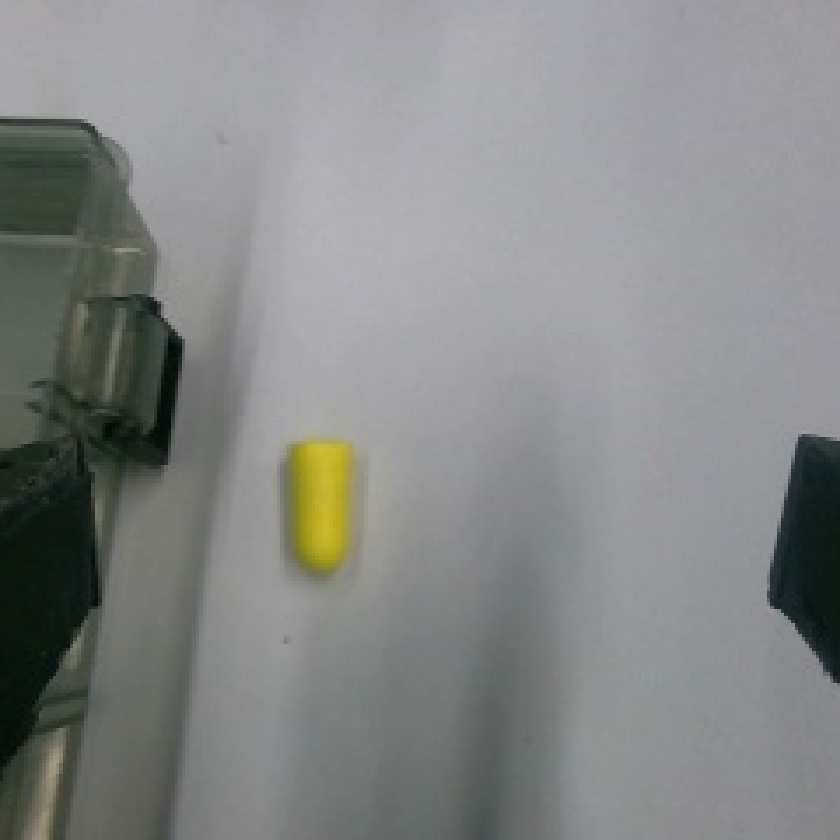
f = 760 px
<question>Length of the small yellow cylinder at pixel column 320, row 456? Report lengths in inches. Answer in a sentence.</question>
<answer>The maximum extent of the small yellow cylinder at pixel column 320, row 456 is roughly 1.0 in.</answer>
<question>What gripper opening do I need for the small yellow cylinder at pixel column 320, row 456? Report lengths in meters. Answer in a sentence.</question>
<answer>The real-world width of the small yellow cylinder at pixel column 320, row 456 is close to 0.011 m.</answer>
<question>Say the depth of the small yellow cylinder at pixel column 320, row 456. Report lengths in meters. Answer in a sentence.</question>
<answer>The distance between the lens and the small yellow cylinder at pixel column 320, row 456 is 0.145 m.</answer>
